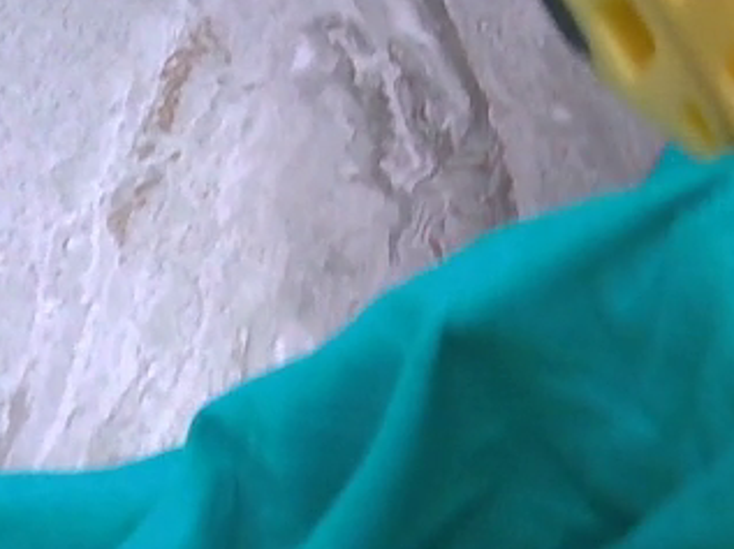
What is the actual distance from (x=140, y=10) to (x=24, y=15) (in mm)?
42

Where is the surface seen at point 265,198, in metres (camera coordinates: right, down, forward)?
(-0.034, -0.026, 0.319)

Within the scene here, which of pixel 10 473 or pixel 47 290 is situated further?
pixel 47 290

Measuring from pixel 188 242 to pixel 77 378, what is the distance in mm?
61

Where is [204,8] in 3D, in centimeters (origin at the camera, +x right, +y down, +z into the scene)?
(-6.4, -10.7, 37.7)

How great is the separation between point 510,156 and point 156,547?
227mm

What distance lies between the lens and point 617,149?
395mm

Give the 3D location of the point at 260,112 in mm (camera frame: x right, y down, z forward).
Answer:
(-39, -60, 346)

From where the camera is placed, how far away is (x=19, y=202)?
29.1cm

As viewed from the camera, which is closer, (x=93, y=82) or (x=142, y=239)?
(x=142, y=239)

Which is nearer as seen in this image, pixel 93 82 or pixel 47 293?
pixel 47 293

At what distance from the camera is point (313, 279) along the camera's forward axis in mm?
302

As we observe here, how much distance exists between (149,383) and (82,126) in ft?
0.341

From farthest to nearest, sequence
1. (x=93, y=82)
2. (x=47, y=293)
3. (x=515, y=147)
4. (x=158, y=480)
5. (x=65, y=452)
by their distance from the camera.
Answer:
(x=515, y=147) > (x=93, y=82) > (x=47, y=293) > (x=65, y=452) > (x=158, y=480)

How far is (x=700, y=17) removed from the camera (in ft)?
0.268

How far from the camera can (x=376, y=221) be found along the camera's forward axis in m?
0.326

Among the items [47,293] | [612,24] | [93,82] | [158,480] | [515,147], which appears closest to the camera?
[612,24]

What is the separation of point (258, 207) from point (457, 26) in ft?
0.525

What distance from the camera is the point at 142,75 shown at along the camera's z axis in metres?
0.341

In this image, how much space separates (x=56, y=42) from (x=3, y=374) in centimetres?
14.2

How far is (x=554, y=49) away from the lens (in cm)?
43.1

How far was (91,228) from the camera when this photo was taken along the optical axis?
0.291 meters

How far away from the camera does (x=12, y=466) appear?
23.6 centimetres
